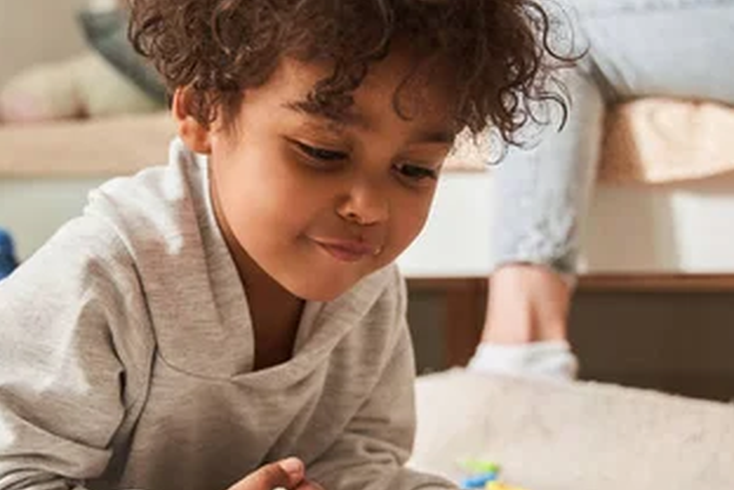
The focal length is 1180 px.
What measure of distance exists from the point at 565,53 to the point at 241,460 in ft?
1.87

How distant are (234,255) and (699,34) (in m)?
0.64

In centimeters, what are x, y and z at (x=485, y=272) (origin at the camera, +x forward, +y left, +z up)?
(128, -13, -3)

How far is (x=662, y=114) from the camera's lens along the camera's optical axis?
118cm

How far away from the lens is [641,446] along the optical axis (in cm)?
107

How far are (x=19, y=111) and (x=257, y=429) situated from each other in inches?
42.3

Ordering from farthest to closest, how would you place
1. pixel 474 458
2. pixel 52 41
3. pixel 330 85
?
1. pixel 52 41
2. pixel 474 458
3. pixel 330 85

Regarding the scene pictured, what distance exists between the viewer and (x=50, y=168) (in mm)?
1568

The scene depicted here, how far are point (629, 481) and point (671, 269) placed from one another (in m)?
0.26

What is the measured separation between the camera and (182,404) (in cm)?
67

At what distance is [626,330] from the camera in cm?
231

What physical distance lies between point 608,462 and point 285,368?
1.57 feet

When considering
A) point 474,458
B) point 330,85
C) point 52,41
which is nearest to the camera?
point 330,85

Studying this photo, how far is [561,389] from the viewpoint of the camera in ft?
3.60

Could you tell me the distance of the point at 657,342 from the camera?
2.30 meters

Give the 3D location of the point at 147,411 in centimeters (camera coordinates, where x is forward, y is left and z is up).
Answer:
(66, 12, -9)

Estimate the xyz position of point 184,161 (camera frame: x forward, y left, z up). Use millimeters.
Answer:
(700, 109, 50)

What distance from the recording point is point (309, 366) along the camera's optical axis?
0.69 metres

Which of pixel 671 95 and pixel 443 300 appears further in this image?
pixel 443 300

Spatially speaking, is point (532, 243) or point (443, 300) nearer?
point (532, 243)

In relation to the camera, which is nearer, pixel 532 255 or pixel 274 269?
pixel 274 269

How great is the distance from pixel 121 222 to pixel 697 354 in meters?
1.81

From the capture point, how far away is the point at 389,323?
2.51ft
